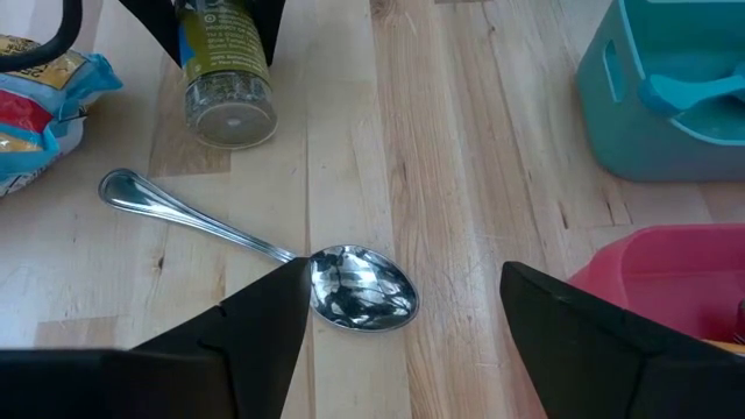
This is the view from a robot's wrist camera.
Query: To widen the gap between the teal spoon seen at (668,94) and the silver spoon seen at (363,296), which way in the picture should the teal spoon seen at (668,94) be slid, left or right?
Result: Right.
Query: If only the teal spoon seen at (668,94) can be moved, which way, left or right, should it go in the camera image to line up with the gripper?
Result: Left.
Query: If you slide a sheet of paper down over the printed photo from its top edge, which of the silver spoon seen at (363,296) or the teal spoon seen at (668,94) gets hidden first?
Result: The teal spoon.
